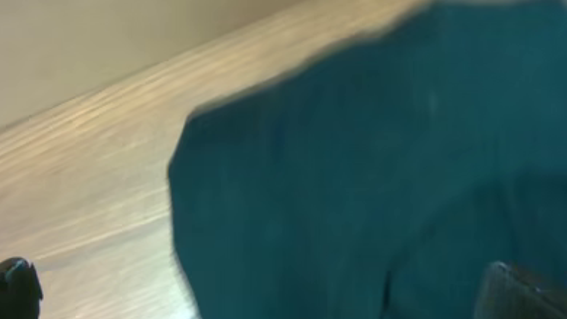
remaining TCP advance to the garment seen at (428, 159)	28.1 cm
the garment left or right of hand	right
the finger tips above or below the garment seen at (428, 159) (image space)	below
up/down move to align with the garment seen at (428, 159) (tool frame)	down 13.4 cm
